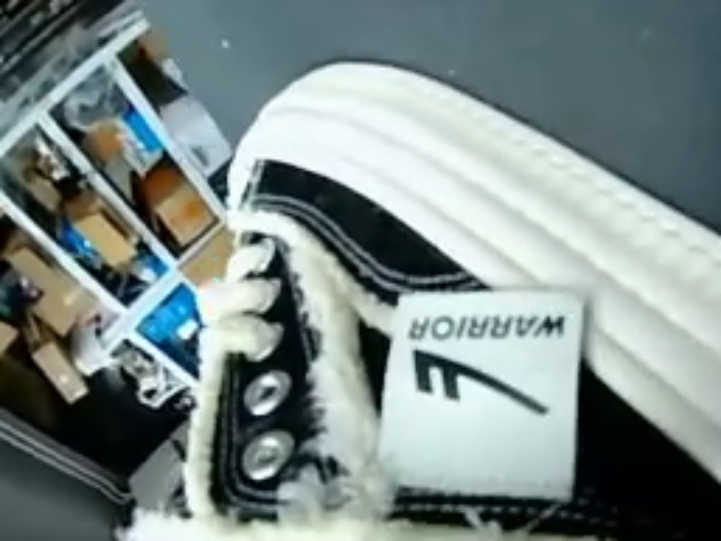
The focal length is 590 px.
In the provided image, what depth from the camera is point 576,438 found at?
0.282ft

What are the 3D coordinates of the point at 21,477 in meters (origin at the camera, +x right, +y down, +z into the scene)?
(-2.264, 1.208, 3.201)

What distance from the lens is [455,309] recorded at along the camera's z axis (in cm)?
10.5

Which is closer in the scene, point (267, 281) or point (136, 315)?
point (267, 281)

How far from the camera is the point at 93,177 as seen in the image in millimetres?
2486

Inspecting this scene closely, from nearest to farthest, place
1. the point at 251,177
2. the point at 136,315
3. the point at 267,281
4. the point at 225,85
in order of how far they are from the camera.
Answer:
the point at 267,281 → the point at 251,177 → the point at 225,85 → the point at 136,315

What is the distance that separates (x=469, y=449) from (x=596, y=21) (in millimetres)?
74

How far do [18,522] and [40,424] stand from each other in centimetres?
67.3

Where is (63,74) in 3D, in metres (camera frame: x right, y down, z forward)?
(-1.314, -0.896, 2.252)

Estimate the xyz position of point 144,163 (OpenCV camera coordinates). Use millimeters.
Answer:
(-1064, -547, 2737)

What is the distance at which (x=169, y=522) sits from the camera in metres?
0.119

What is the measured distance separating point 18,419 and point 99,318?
101.0 cm

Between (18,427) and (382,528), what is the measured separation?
3893 mm

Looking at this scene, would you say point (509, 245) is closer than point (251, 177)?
Yes

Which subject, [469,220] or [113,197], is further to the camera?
[113,197]

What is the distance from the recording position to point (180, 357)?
3426 mm

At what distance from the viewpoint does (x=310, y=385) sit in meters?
0.123

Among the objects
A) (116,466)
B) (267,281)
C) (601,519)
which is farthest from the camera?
(116,466)

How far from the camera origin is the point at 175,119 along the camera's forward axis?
97.16 inches

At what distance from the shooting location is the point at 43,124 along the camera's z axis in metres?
2.206

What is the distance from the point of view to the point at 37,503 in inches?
130.43

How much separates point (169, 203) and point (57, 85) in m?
0.862

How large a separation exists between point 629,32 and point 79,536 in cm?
454.2
